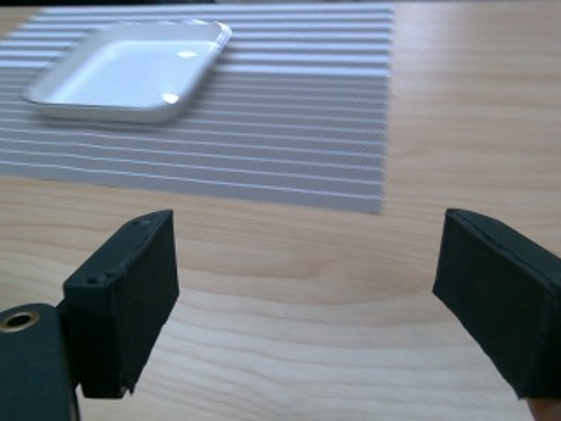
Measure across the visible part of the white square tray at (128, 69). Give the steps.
Real size ≈ 15.5 cm
Edges: (38, 78), (210, 69)
Size in pixels = √((210 - 38)² + (78 - 69)²) = 172 px
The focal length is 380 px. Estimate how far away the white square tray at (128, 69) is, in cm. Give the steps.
Distance from the camera = focal length · real size / size in pixels = 380 · 15.5 / 172 = 34.2 cm
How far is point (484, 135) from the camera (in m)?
0.256
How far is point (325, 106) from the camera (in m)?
0.295
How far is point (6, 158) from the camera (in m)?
0.291
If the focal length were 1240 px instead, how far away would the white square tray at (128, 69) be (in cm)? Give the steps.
Distance from the camera = focal length · real size / size in pixels = 1240 · 15.5 / 172 = 111.7 cm
